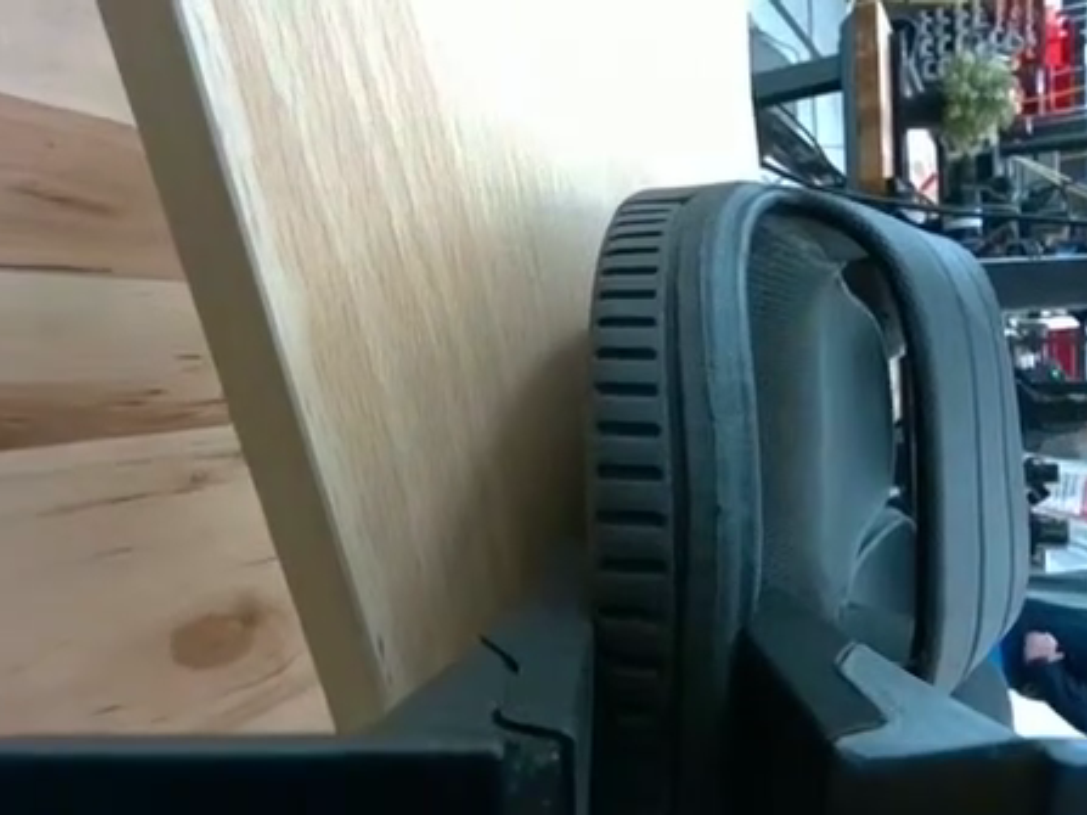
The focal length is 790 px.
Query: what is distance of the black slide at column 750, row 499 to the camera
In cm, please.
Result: Approx. 8.5 cm.
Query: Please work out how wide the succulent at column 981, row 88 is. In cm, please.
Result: Approx. 14.5 cm.
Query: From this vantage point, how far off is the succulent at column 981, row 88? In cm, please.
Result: Approx. 150.5 cm.
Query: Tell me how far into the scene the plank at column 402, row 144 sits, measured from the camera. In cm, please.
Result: Approx. 10.6 cm.
